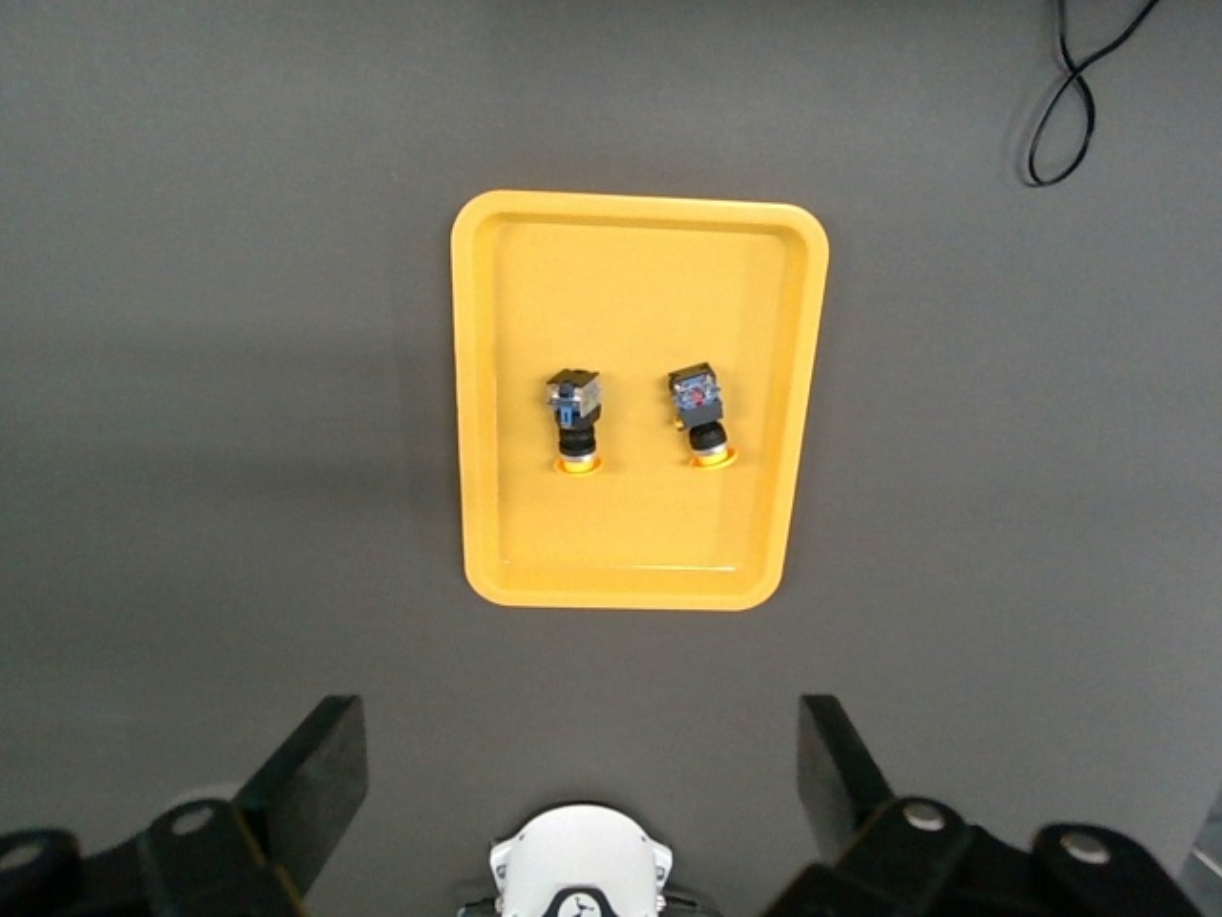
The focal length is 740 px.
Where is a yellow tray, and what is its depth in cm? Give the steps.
Position in the image: (625, 287)
Endpoints: (625, 605), (642, 197)
Size in pixels = sqrt((642 - 625)**2 + (605 - 197)**2) = 408 px
True size ~ 33.1 cm
Distance = focal length * true size / size in pixels = 740 * 33.1 / 408 = 60.0 cm
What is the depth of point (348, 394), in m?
0.58
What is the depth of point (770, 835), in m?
0.78
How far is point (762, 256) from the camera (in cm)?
54.8
